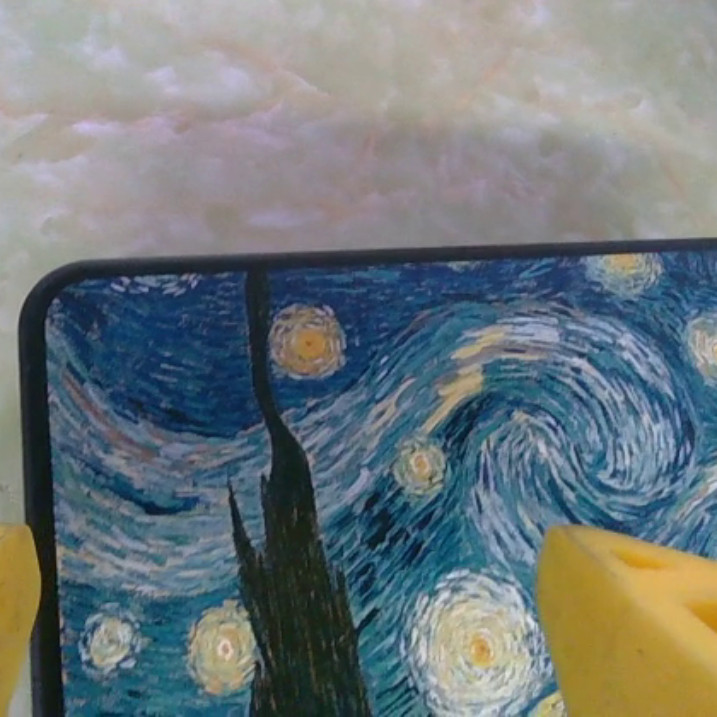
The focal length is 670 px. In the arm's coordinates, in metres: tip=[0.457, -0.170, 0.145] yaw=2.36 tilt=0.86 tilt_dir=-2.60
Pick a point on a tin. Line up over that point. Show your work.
Tin: pixel (466, 444)
Going straight down, the gripper lands at: (229, 518)
Offset right in the image ≈ 0.052 m
Offset up in the image ≈ 0.017 m
Image right, in the arm's axes = (cos(yaw), sin(yaw)) = (cos(2.36), sin(2.36)) = (-0.710, 0.704)
Image up, in the arm's axes = (-sin(yaw), cos(yaw)) = (-0.704, -0.710)
Move = offset right × image right + offset up × image up = 0.052 × (-0.710, 0.704) + 0.017 × (-0.704, -0.710) = (-0.049, 0.025) m
New position = tip + move = (0.457, -0.170) + (-0.049, 0.025) = (0.408, -0.145) m
Distance to move = √((-0.049)² + 0.025²) = 0.055 m
Lined up before moving (within 0.02 m)? 0.055 ≥ 0.02, so no
